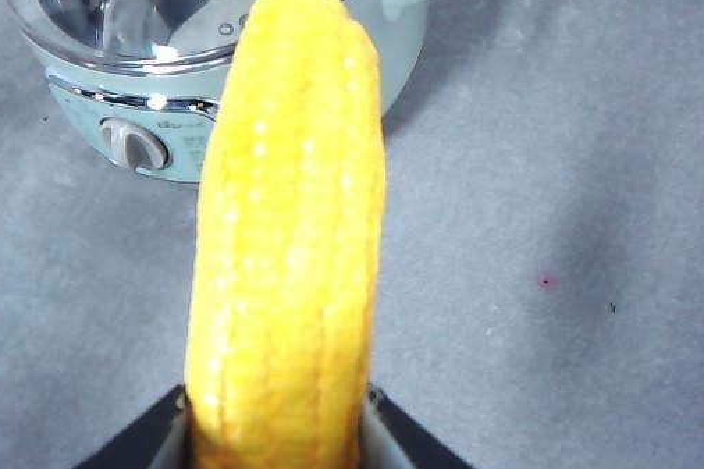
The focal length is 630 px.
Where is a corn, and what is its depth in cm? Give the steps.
Location: (294, 169)
Edge pixels: (192, 293), (371, 306)
Span in the image = √((371 − 192)² + (306 − 293)²) = 179 px
Physical span ≈ 3.3 cm
Distance = focal length × physical span ÷ span in the image = 630 × 3.3 ÷ 179 = 11.6 cm
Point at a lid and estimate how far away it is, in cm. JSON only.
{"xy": [109, 9], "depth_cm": 41.9}
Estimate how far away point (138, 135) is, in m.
0.339
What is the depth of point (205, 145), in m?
0.342
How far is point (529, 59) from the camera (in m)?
0.418
